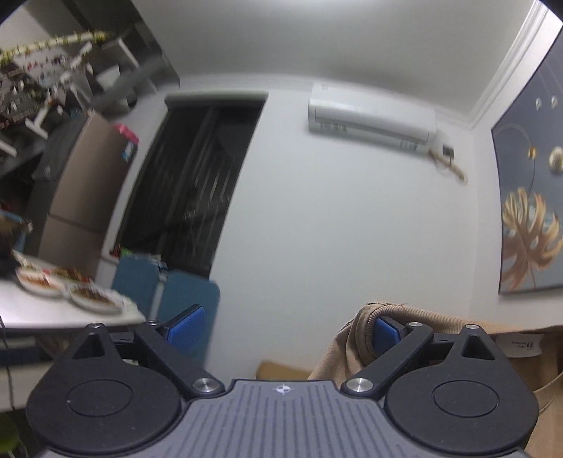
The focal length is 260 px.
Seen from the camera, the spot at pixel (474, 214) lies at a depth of 1.29 m.
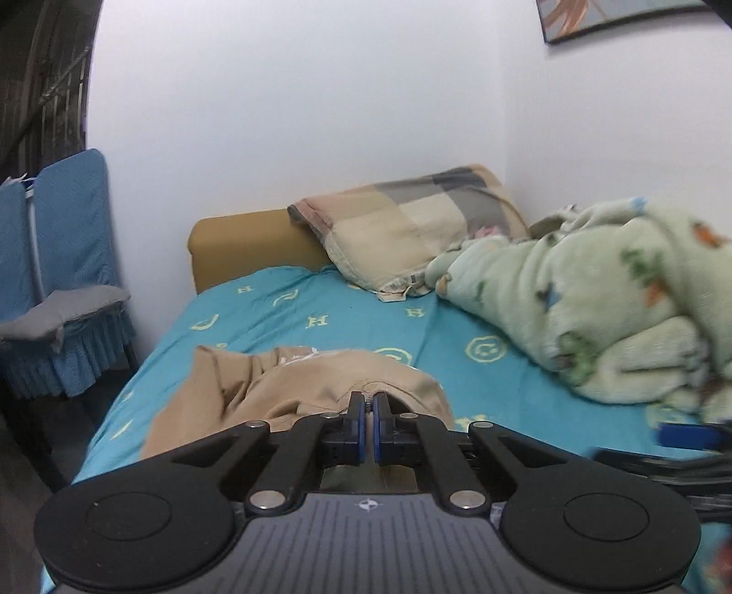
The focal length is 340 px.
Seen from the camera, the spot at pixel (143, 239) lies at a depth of 0.92 m.
